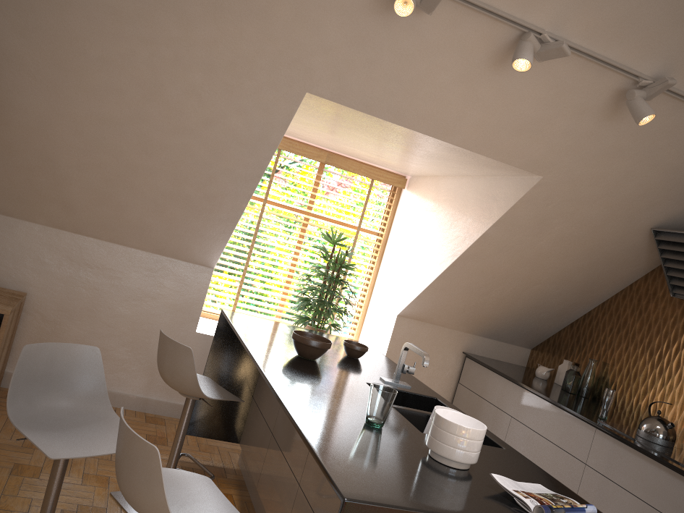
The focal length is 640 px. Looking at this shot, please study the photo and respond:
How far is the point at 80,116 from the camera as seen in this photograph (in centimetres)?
333

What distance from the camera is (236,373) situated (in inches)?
157

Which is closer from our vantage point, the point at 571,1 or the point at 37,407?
the point at 37,407

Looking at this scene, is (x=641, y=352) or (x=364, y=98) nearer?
(x=364, y=98)

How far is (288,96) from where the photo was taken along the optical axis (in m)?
3.20

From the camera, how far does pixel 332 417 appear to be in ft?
7.62

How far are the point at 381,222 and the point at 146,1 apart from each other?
3.13 meters

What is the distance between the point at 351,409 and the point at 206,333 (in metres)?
2.30

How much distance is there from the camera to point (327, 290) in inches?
193

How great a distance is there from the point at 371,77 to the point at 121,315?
241cm

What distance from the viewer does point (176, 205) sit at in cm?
392

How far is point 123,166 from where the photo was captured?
11.9 ft

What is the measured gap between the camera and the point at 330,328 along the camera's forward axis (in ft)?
15.8

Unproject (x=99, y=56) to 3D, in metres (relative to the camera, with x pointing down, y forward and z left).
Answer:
(-0.95, 3.02, 1.16)

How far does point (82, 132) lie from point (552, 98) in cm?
246

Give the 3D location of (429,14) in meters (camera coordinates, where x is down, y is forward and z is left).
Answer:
(-1.03, 2.70, -0.37)

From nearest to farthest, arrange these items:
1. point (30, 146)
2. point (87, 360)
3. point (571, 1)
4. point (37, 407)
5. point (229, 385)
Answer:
point (37, 407) → point (87, 360) → point (571, 1) → point (30, 146) → point (229, 385)

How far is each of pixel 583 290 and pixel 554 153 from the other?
4.89 feet

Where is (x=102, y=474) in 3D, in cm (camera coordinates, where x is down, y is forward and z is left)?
(114, 339, 126)

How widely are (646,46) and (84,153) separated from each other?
2942 mm

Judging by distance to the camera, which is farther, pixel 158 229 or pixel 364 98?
pixel 158 229

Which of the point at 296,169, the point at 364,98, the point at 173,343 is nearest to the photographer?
the point at 173,343

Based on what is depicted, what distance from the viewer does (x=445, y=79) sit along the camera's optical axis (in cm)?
310
